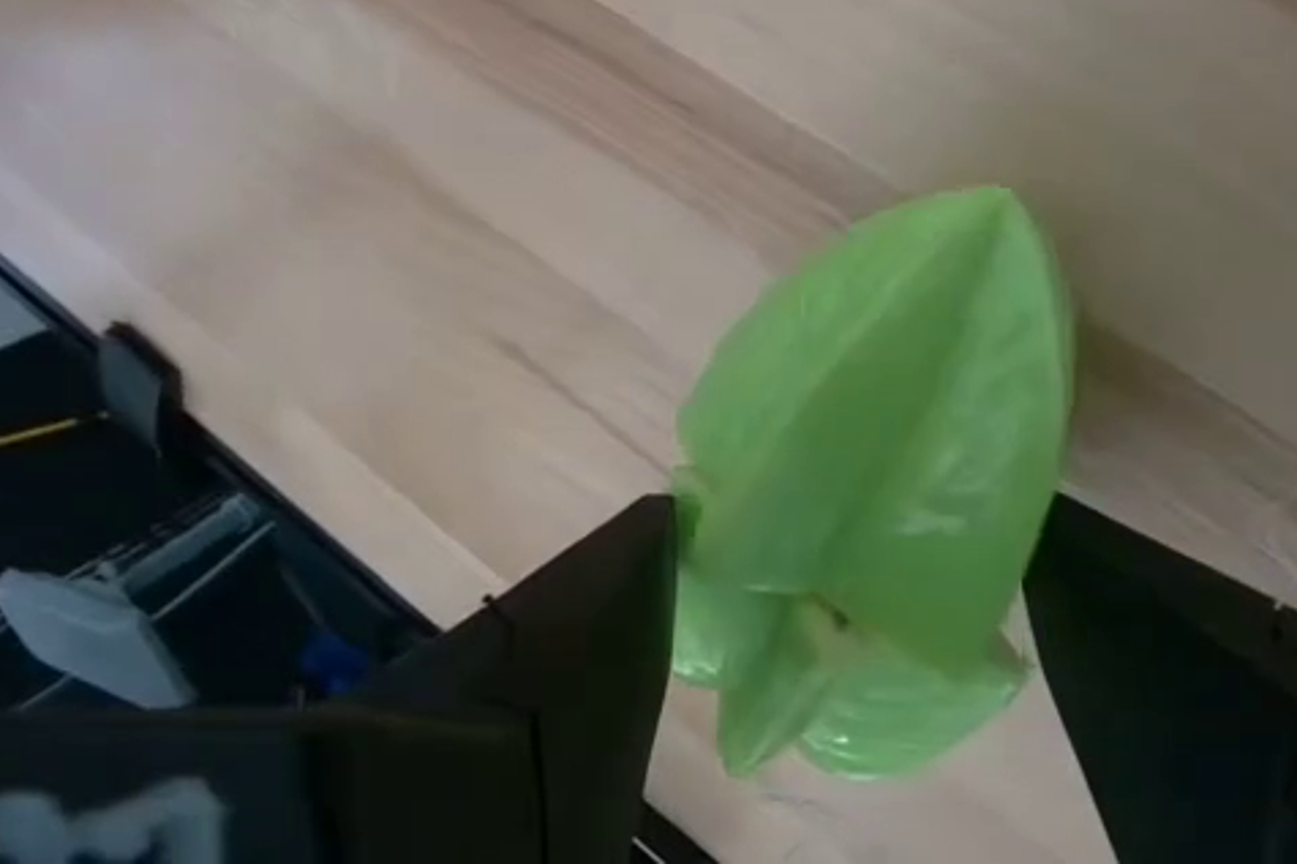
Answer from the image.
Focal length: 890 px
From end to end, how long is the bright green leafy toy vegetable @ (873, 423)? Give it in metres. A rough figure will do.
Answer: I'd say 0.07 metres.
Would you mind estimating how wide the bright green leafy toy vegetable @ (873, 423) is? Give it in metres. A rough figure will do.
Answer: I'd say 0.04 metres.
